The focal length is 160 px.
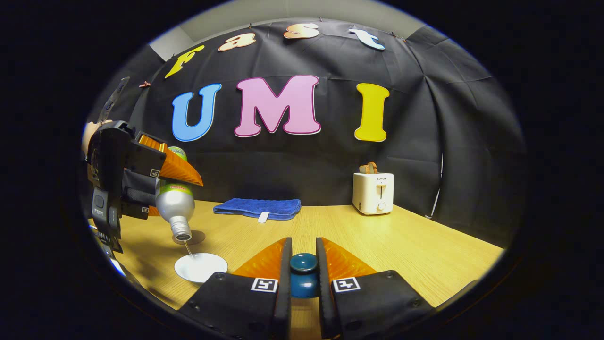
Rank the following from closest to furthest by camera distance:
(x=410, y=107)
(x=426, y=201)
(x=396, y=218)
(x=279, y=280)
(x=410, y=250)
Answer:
(x=279, y=280)
(x=410, y=250)
(x=396, y=218)
(x=410, y=107)
(x=426, y=201)

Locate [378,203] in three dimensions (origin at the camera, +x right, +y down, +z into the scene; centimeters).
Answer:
(26.7, 12.0, 47.9)

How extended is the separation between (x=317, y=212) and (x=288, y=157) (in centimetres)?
29.1

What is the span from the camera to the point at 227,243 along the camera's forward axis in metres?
0.299

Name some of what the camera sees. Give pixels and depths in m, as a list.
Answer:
- toaster (373, 192): 0.484 m
- teacup lid (303, 273): 0.091 m
- wooden table (400, 241): 0.276 m
- folded blue towel (256, 208): 0.601 m

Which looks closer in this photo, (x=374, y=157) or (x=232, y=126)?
(x=232, y=126)

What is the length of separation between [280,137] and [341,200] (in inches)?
17.27

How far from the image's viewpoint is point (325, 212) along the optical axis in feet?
1.978

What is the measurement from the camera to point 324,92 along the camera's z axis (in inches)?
22.19

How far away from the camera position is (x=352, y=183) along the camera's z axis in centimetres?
68.5

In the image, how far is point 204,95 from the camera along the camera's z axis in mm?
526

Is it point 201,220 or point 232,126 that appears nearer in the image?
point 201,220

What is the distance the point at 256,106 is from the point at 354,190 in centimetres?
61.1

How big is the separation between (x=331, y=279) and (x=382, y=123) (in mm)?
703

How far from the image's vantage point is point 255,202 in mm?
661

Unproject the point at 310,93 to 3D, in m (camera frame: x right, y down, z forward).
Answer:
(0.034, -0.392, 0.563)

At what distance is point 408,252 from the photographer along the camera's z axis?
219mm

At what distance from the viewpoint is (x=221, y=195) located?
0.686 metres
